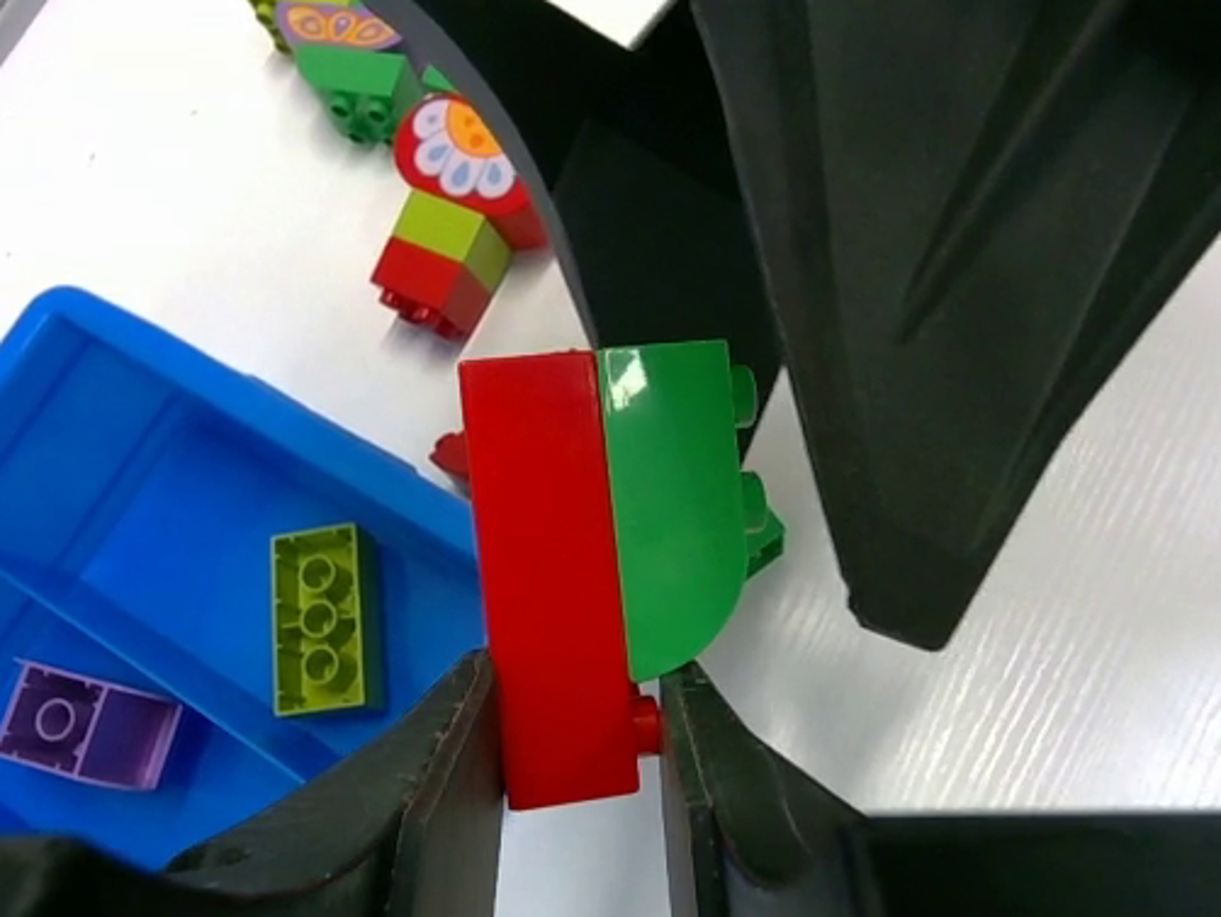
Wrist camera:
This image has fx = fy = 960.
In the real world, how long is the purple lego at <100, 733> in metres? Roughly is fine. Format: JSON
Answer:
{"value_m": 0.05}
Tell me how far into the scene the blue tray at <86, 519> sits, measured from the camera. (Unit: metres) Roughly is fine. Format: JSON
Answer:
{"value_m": 0.35}
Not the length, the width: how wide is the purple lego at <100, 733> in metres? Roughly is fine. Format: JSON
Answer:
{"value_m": 0.03}
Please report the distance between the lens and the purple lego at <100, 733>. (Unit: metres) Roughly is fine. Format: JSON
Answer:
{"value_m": 0.31}
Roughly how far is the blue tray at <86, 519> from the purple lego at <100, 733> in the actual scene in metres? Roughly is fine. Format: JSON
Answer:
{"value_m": 0.09}
